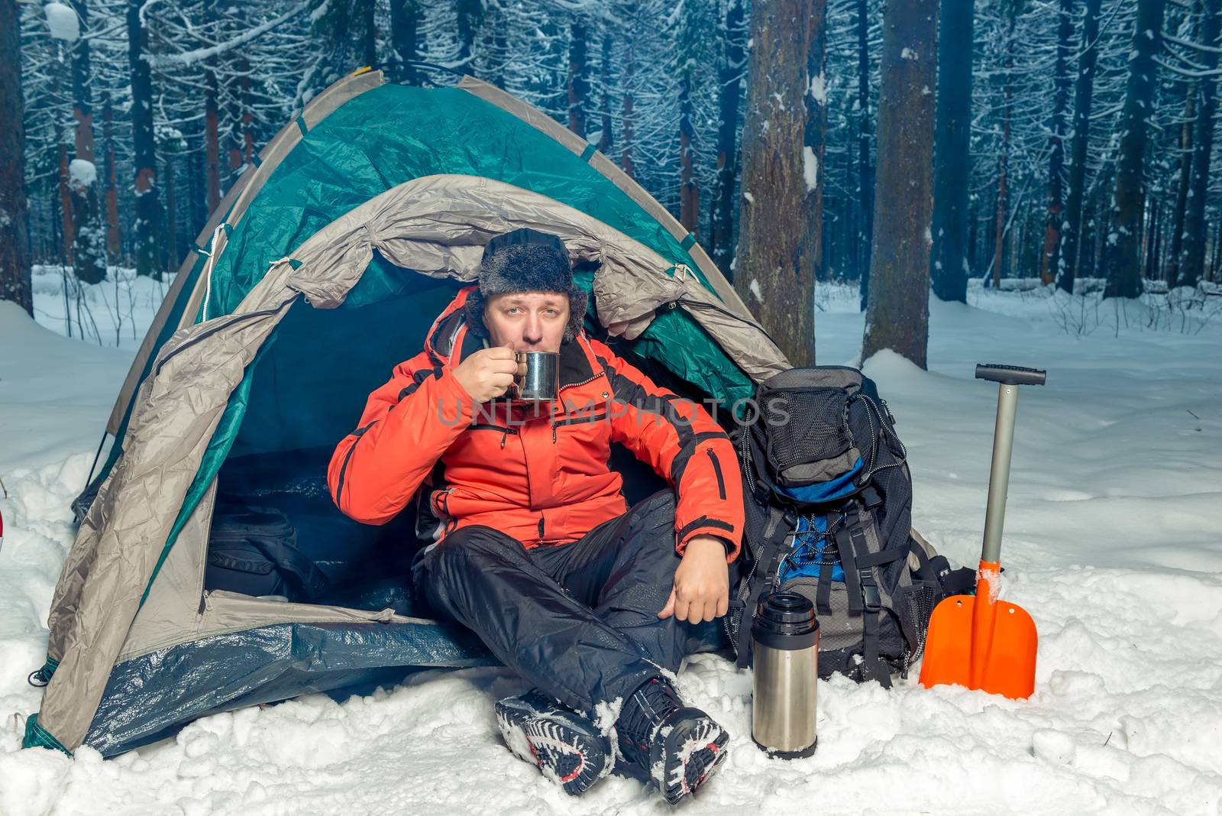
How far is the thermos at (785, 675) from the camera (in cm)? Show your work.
Edges: (785, 590), (785, 758)
Actual size parallel to the image plane ≈ 37.6 cm
Apparent size = 758 - 590 = 168 px
Focal length ≈ 810 px
Distance = focal length · actual size / apparent size = 810 · 37.6 / 168 = 181.3 cm
